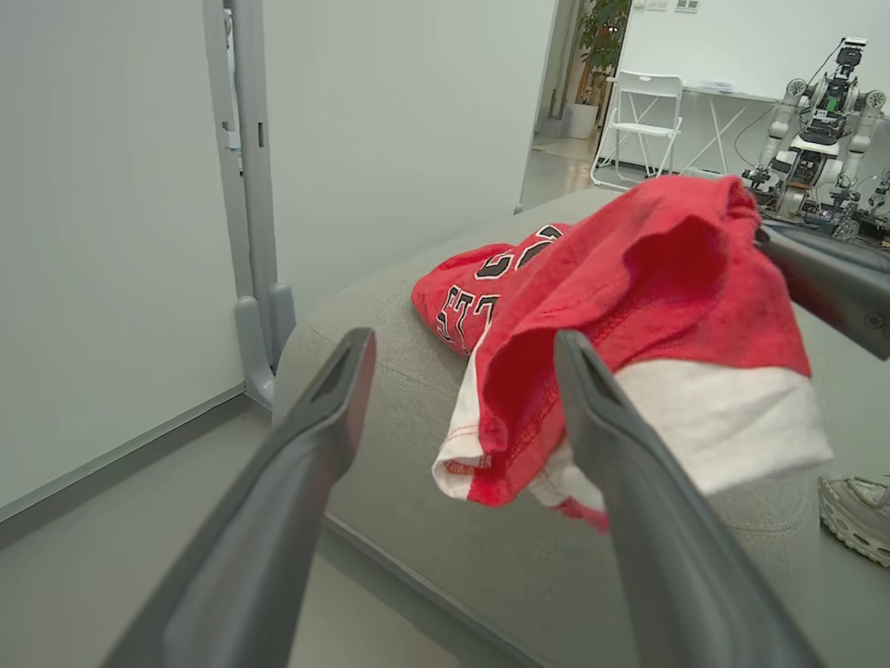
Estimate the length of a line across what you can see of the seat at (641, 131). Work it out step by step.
Real size ≈ 53.5 cm
Edges: (606, 124), (676, 138)
Size in the image = sqrt((676 - 606)^2 + (138 - 124)^2) = 71 px
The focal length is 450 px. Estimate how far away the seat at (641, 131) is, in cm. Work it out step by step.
Depth = focal length * real size / size in the image = 450 * 53.5 / 71 = 339.1 cm
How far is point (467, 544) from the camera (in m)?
0.418
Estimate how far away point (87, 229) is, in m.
0.519
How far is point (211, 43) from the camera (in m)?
0.569
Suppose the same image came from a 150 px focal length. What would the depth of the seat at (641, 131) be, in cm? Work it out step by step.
Depth = focal length * real size / size in the image = 150 * 53.5 / 71 = 113.0 cm
